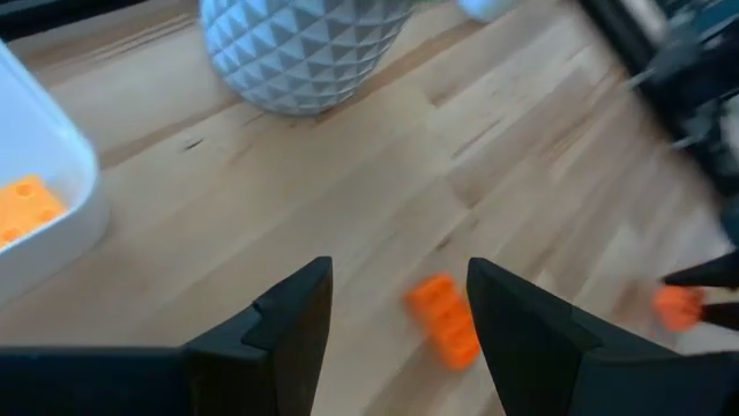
If the gripper's fingertips can go 30 cm, is the red-orange block seen at 445,320 close enough to reach in a straight line?
Answer: yes
Should the white tray seen at 47,190 be slid right or left to be centred horizontally, assuming the camera doesn't move?
Answer: right
In this photo, which way must the red-orange block seen at 445,320 travel vertically to reach the white tray seen at 47,190: up or down?
Answer: up
